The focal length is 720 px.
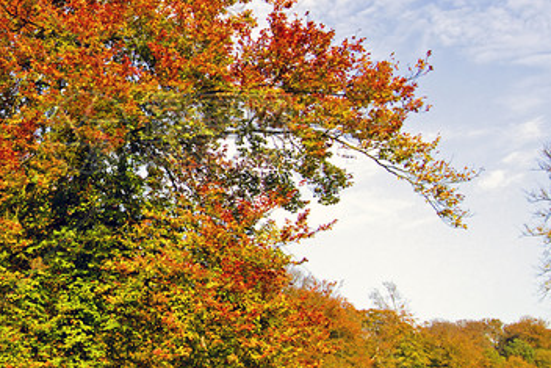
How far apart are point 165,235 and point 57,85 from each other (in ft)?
11.4

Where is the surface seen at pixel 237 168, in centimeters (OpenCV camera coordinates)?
(-81, -33, 1442)

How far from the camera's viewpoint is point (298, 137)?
13.4m

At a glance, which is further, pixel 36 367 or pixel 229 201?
pixel 229 201

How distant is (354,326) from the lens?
221 ft

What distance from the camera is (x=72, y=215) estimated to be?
13433mm

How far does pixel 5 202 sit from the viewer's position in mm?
12340

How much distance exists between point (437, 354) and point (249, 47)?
68193 mm

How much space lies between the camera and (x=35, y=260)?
13.1m

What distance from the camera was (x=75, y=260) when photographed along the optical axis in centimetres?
1316

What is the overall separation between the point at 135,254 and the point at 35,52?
4234 millimetres

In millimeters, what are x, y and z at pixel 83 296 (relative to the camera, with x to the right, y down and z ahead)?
(-3414, 1984, 12475)

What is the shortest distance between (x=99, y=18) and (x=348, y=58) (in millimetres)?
4665

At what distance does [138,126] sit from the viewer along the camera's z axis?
40.2 ft

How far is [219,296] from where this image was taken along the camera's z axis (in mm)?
12761

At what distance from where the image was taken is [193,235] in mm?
12241

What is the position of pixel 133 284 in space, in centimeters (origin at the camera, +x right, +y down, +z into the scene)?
(-243, 168, 1204)

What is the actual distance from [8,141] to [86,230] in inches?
90.1

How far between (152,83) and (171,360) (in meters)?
4.94
